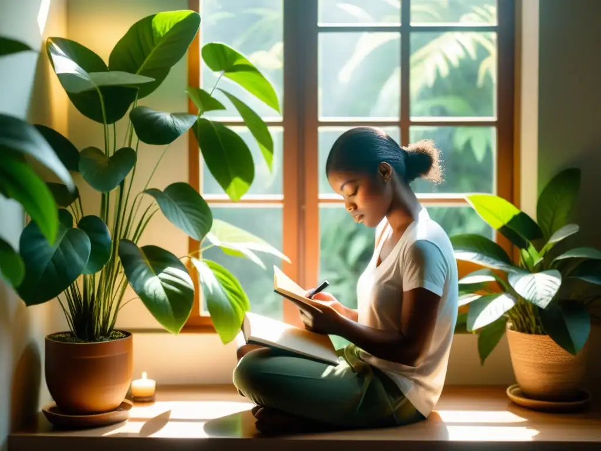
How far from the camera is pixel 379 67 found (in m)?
2.67

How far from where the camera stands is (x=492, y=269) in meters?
2.63

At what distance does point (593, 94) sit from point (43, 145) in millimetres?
2009

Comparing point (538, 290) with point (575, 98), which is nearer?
point (538, 290)

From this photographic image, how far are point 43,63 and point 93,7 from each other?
40 cm

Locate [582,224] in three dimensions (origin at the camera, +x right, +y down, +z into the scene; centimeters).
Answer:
(106, 0, 252)

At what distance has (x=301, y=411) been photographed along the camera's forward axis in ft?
6.40

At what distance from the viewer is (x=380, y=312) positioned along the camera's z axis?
6.63 ft

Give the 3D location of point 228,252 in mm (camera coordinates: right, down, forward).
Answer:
(-252, 95, 2338)

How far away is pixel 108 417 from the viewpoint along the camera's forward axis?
82.4 inches

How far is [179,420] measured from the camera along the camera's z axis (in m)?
2.16

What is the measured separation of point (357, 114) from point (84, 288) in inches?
49.4

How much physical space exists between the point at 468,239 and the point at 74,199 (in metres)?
1.33

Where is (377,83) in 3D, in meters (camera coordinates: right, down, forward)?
(0.31, -0.57, 2.67)

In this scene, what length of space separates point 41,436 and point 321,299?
0.96m

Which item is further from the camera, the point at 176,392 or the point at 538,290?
the point at 176,392

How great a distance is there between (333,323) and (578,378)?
945 mm

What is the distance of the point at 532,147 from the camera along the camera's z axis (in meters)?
2.54

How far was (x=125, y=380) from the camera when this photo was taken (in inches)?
84.0

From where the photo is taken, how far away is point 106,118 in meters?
2.10

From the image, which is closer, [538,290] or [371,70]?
[538,290]
